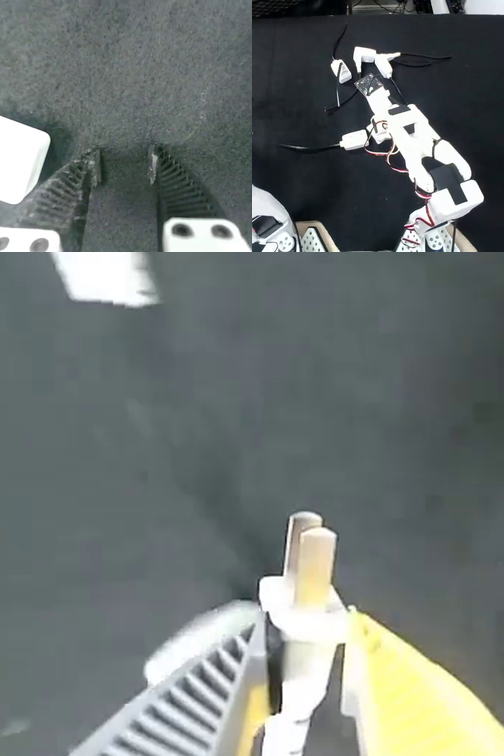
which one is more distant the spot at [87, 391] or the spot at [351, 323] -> the spot at [87, 391]
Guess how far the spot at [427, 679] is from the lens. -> approx. 4.2 inches
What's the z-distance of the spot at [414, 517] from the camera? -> approx. 7.6 inches
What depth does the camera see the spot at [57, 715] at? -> approx. 10.0 inches
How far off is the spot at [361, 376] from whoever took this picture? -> approx. 7.5 inches
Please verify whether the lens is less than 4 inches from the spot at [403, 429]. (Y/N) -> N
